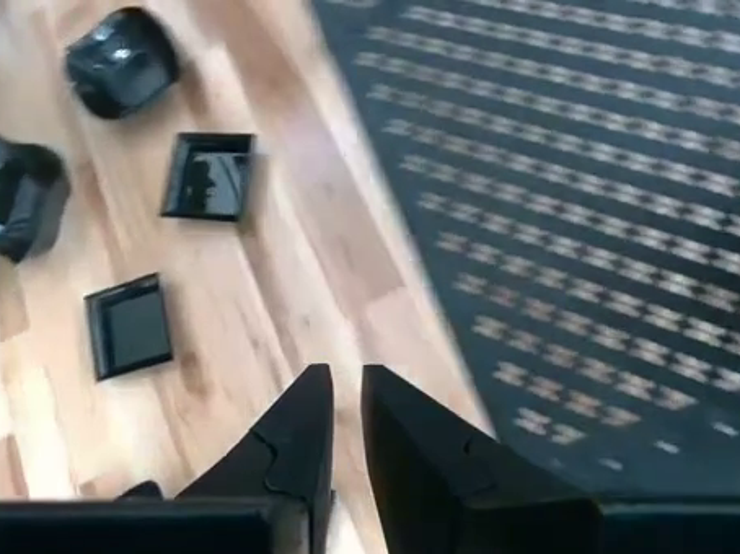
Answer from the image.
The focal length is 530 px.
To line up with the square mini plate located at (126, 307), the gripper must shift left.
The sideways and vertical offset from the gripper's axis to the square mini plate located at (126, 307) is 0.134 metres left and 0.083 metres down.
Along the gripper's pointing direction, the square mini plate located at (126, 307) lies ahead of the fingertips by 0.247 metres.
